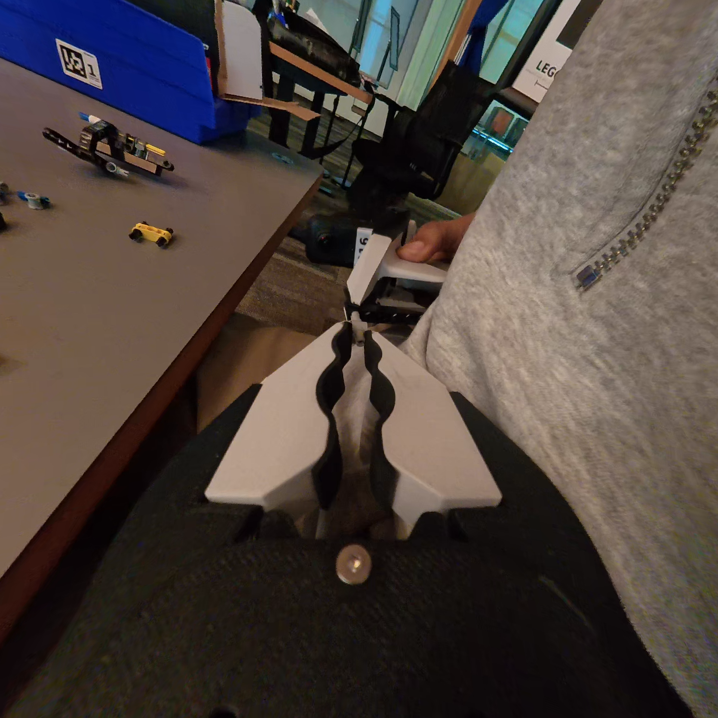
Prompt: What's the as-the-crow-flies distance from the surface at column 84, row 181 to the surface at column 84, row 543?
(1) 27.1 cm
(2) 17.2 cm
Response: (1)

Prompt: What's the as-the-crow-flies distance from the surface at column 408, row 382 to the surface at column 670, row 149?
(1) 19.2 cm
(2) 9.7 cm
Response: (2)

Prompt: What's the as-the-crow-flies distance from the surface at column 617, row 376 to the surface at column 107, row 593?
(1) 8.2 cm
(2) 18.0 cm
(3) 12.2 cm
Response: (3)

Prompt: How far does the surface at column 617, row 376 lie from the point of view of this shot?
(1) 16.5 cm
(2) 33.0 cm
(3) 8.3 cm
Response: (3)

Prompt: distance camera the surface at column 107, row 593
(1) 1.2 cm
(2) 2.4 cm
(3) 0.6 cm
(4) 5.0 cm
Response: (4)

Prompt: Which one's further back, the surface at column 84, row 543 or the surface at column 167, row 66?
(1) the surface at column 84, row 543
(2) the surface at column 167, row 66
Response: (2)

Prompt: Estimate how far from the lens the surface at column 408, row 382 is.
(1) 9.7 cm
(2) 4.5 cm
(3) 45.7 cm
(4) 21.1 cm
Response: (1)

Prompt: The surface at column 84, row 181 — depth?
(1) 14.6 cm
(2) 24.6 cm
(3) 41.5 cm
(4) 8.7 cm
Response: (2)

